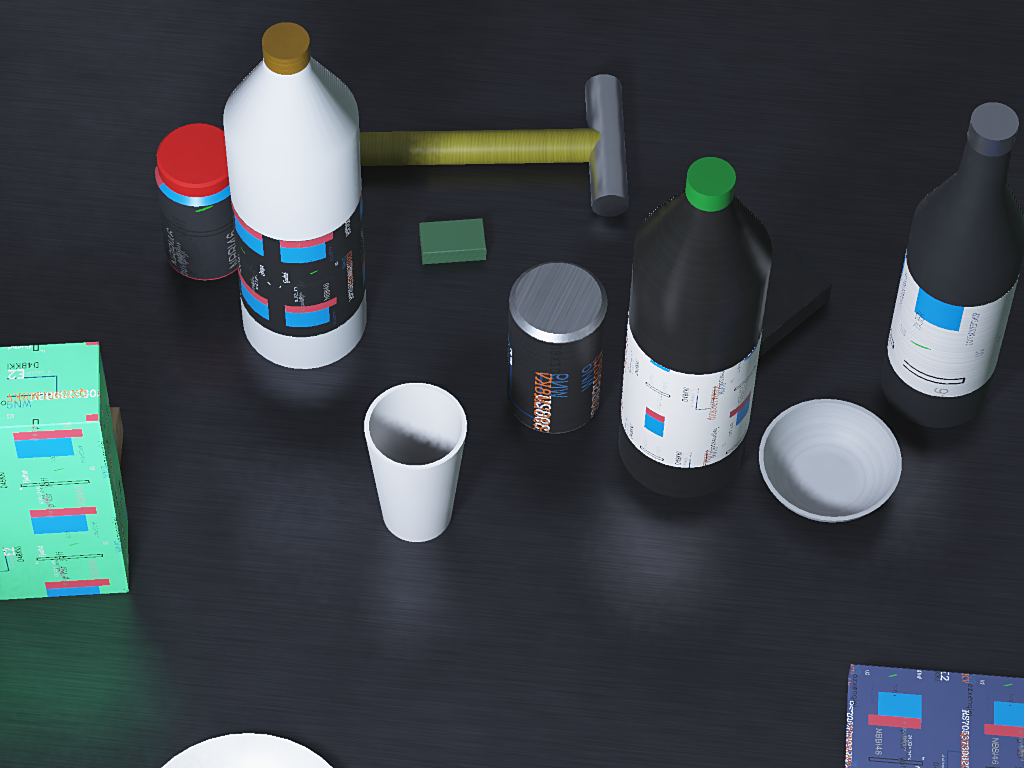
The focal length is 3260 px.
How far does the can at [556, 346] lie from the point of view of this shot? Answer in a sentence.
Along the camera's viewing axis, the can at [556, 346] is 2.17 metres out.
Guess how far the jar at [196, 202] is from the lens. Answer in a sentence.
Relative to the camera, the jar at [196, 202] sits at a depth of 2.25 metres.
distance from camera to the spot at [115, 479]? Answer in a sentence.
The spot at [115, 479] is at a depth of 2.12 metres.
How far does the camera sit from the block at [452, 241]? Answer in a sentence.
In this image, the depth of the block at [452, 241] is roughly 2.34 metres.
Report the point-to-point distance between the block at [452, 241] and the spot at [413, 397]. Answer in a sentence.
Taking depth into account, the block at [452, 241] and the spot at [413, 397] are 0.21 metres apart.
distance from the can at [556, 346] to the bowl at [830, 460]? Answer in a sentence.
In the real scene, the can at [556, 346] and the bowl at [830, 460] are separated by 0.22 metres, point to point.
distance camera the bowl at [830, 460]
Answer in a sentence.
The camera's distance to the bowl at [830, 460] comes out to 2.25 metres.
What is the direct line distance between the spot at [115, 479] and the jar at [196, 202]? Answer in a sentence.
A string stretched from the spot at [115, 479] to the jar at [196, 202] would measure 0.23 metres.
